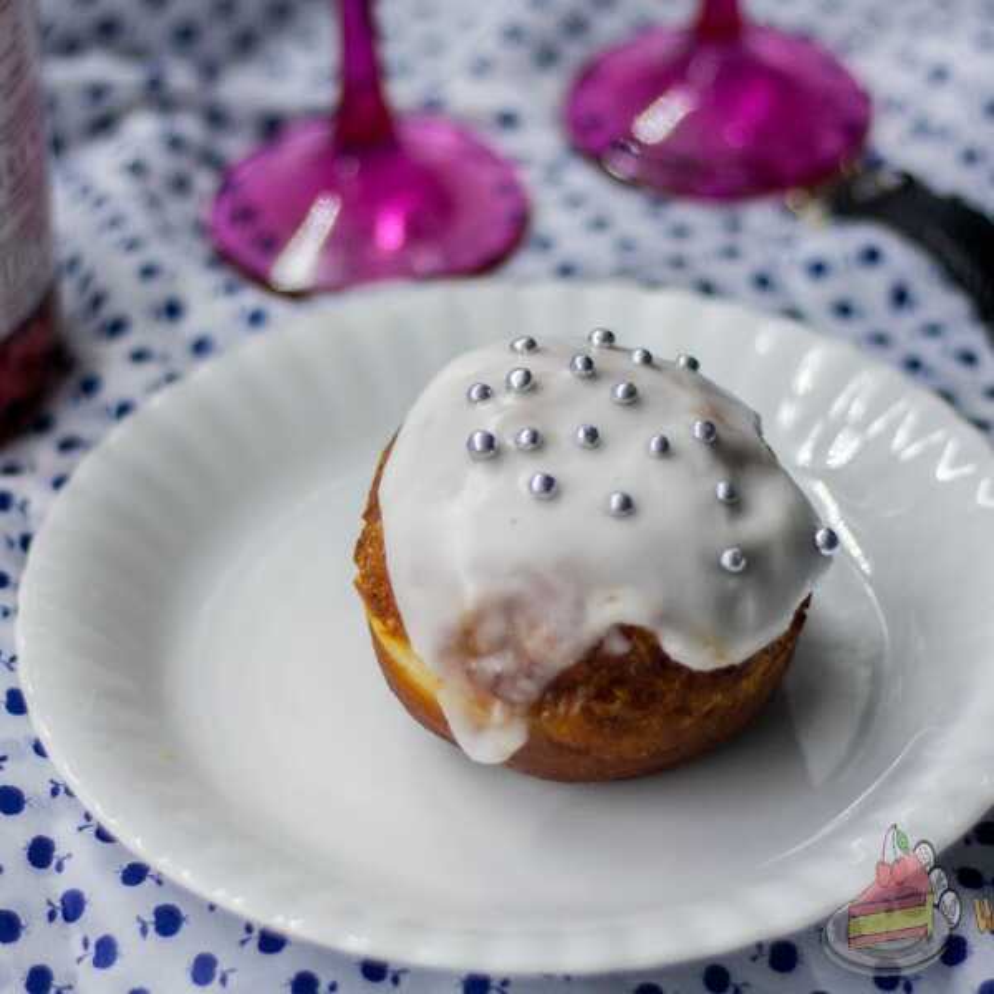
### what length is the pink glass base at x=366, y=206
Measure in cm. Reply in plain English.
Best guess, 7.5 cm.

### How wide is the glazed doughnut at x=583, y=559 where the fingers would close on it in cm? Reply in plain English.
7.5 cm, roughly.

